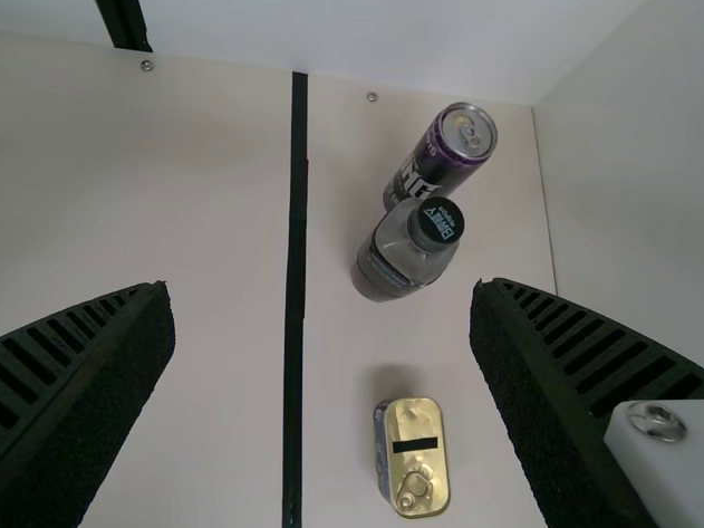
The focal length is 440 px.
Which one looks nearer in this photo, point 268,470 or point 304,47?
point 268,470

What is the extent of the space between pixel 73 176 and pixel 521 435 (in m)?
0.479

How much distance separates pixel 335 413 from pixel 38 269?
30.8 centimetres

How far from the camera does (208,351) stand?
0.416m

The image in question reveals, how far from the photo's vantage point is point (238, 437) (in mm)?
403

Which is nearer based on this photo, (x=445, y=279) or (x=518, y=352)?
(x=518, y=352)

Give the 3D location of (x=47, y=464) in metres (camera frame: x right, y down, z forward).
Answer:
(-0.045, 0.030, 0.064)

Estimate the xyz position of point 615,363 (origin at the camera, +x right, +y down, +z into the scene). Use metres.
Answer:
(0.047, 0.018, 0.077)

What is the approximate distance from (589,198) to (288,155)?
0.338 metres

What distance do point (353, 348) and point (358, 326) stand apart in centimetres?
2.4

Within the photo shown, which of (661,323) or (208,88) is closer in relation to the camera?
(661,323)

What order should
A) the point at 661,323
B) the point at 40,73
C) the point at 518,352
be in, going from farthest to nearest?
the point at 40,73 → the point at 661,323 → the point at 518,352

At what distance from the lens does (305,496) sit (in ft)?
1.321

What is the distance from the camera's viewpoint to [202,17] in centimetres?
44.0

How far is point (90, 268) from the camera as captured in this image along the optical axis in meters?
0.412

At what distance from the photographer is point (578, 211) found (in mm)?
498

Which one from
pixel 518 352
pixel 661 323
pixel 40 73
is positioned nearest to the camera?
pixel 518 352

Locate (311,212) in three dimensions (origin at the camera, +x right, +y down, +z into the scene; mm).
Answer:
(-43, -56, 476)

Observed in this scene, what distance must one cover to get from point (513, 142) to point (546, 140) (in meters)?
0.040

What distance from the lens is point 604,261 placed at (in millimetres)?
459

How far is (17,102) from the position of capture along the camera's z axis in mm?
436

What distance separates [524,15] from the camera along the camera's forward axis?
443 mm

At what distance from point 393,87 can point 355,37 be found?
92 millimetres
